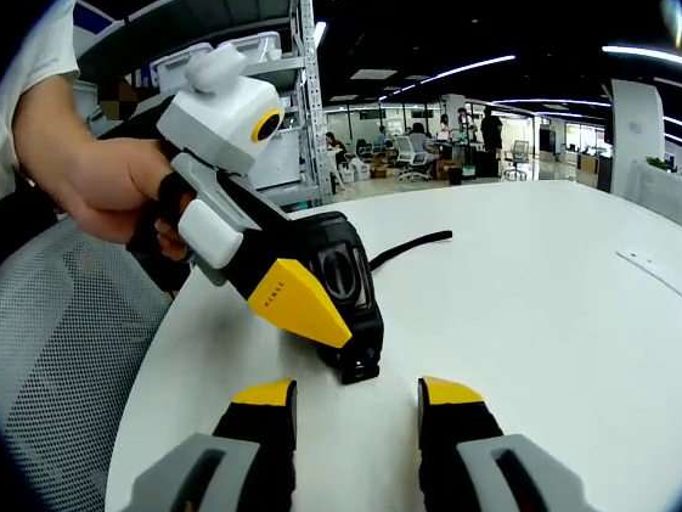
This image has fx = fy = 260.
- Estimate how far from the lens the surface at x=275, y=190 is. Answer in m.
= 1.067
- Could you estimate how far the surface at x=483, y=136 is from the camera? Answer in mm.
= 4281
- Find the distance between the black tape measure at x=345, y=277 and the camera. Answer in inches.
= 5.6
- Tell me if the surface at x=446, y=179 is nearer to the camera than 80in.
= No
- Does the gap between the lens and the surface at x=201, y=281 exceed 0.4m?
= No
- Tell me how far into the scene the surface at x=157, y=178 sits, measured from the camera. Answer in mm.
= 117
